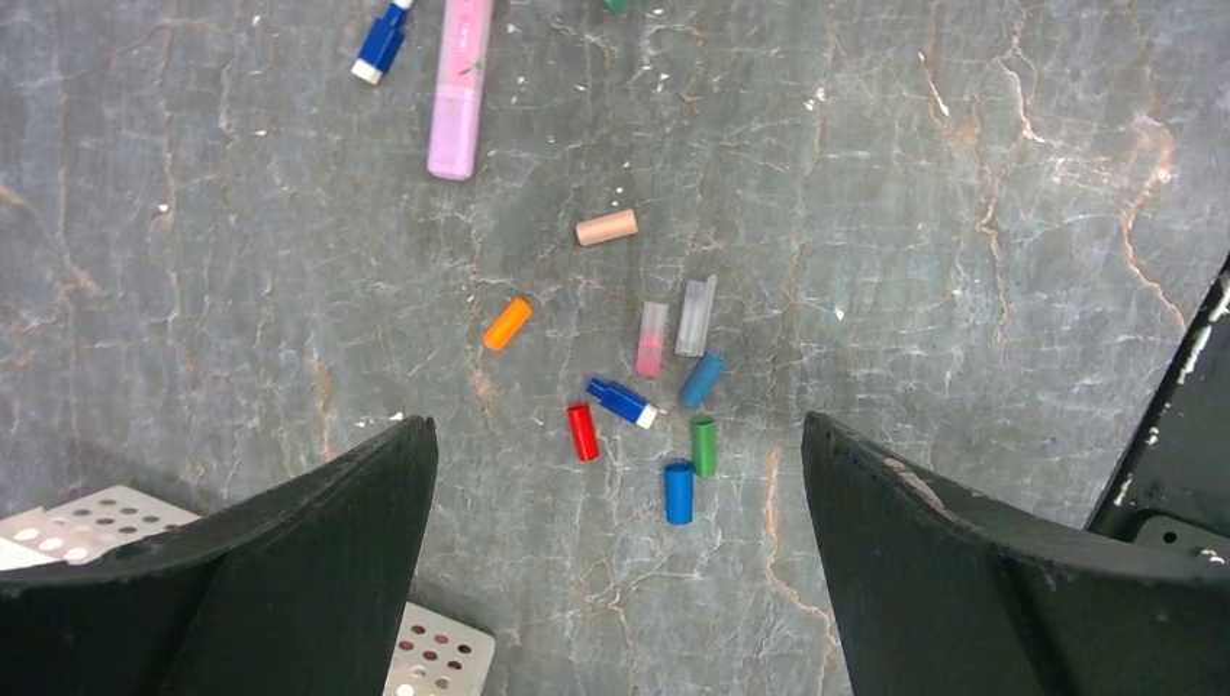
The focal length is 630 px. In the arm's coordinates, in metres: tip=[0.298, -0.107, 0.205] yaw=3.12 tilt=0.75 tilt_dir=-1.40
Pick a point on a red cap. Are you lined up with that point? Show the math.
Red cap: pixel (578, 412)
Going straight down, the gripper lands at: (683, 332)
Gap right in the image ~ -0.057 m
Gap up in the image ~ -0.045 m
Image right, in the arm's axes = (cos(yaw), sin(yaw)) = (cos(3.12), sin(3.12)) = (-1.000, 0.022)
Image up, in the arm's axes = (-sin(yaw), cos(yaw)) = (-0.022, -1.000)
Move = gap right * image right + gap up * image up = -0.057 * (-1.000, 0.022) + (-0.045) * (-0.022, -1.000) = (0.058, 0.044) m
Goal = tip + move = (0.298, -0.107) + (0.058, 0.044) = (0.356, -0.063) m
Distance to move = sqrt(0.058**2 + 0.044**2) = 0.073 m
Lined up (within 0.02 m)? 0.073 >= 0.02, so no
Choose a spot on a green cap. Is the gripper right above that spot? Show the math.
Green cap: pixel (702, 424)
Going straight down, the gripper lands at: (683, 332)
Gap right in the image ~ 0.010 m
Gap up in the image ~ -0.051 m
Image right, in the arm's axes = (cos(yaw), sin(yaw)) = (cos(3.12), sin(3.12)) = (-1.000, 0.022)
Image up, in the arm's axes = (-sin(yaw), cos(yaw)) = (-0.022, -1.000)
Move = gap right * image right + gap up * image up = 0.010 * (-1.000, 0.022) + (-0.051) * (-0.022, -1.000) = (-0.009, 0.051) m
Goal = tip + move = (0.298, -0.107) + (-0.009, 0.051) = (0.289, -0.056) m
Distance to move = sqrt((-0.009)**2 + 0.051**2) = 0.052 m
Lined up (within 0.02 m)? 0.052 >= 0.02, so no
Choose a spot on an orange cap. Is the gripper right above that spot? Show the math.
Orange cap: pixel (514, 318)
Going straight down, the gripper lands at: (683, 332)
Gap right in the image ~ -0.092 m
Gap up in the image ~ 0.007 m
Image right, in the arm's axes = (cos(yaw), sin(yaw)) = (cos(3.12), sin(3.12)) = (-1.000, 0.022)
Image up, in the arm's axes = (-sin(yaw), cos(yaw)) = (-0.022, -1.000)
Move = gap right * image right + gap up * image up = -0.092 * (-1.000, 0.022) + 0.007 * (-0.022, -1.000) = (0.092, -0.009) m
Goal = tip + move = (0.298, -0.107) + (0.092, -0.009) = (0.390, -0.116) m
Distance to move = sqrt(0.092**2 + (-0.009)**2) = 0.092 m
Lined up (within 0.02 m)? 0.092 >= 0.02, so no
